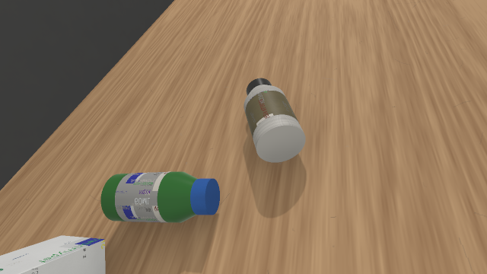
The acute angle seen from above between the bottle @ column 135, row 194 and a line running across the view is 10°.
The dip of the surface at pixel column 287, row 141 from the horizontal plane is 90°.
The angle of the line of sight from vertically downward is 47°.
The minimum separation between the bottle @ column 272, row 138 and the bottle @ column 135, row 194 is 0.044 metres.
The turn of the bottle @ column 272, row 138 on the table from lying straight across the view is 80°.
